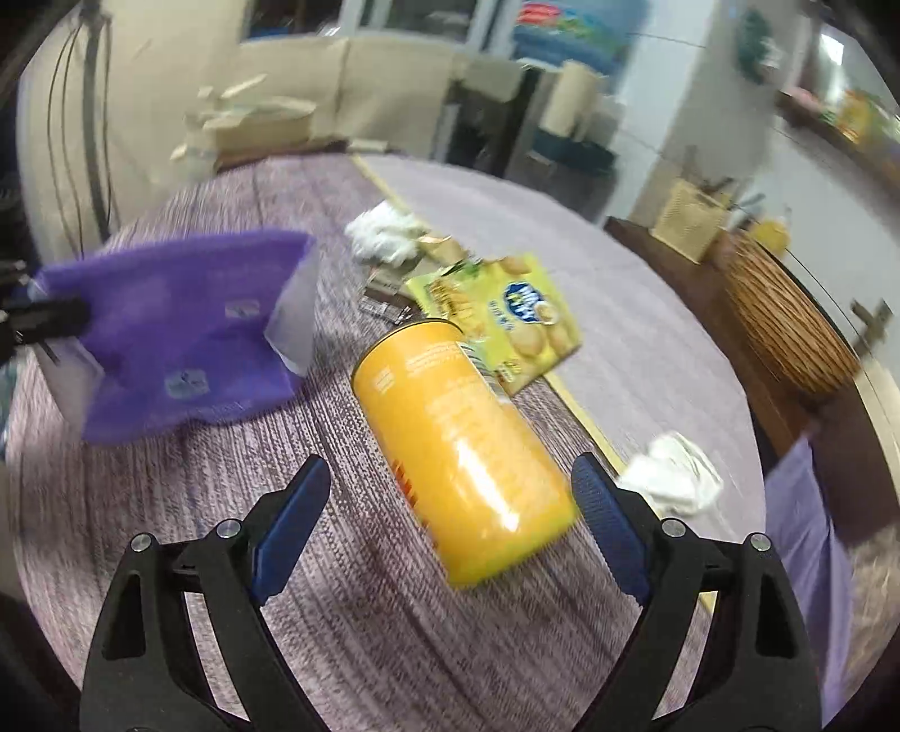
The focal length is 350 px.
Would you mind estimating how wide the yellow chip can at (489, 494) is (inches)? Round it. Answer in a sentence.
A gripper closing on the yellow chip can at (489, 494) needs an opening of about 2 in.
Could you estimate how far the yellow chip can at (489, 494) is from the camera (inches)? Round it. Answer in a sentence.
Relative to the camera, the yellow chip can at (489, 494) sits at a depth of 5 in.
